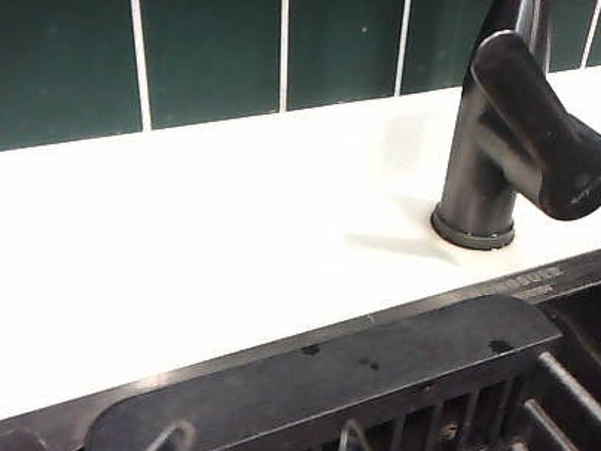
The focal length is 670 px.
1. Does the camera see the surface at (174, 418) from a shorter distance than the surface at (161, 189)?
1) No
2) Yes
2
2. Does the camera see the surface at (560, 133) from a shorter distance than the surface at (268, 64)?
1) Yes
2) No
1
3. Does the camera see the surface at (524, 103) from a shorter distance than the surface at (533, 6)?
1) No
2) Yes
2
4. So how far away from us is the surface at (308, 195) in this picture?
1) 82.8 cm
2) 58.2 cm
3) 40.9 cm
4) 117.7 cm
3
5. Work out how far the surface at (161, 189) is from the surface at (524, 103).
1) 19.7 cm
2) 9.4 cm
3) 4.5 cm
1
